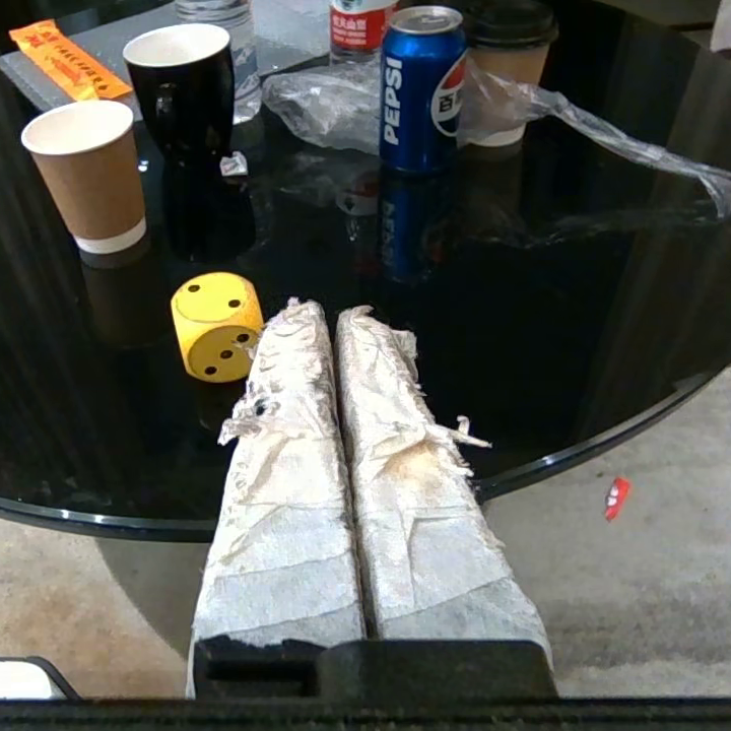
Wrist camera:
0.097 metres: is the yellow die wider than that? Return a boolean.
false
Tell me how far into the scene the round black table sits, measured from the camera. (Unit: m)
0.404
